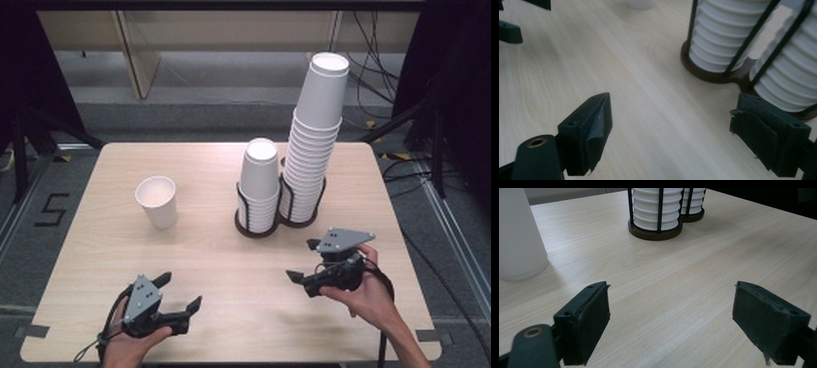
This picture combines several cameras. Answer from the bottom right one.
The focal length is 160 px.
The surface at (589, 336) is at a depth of 74 millimetres.
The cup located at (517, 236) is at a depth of 177 millimetres.
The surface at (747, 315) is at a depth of 79 millimetres.
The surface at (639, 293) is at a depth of 195 millimetres.
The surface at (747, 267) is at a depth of 242 millimetres.
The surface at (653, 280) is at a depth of 212 millimetres.
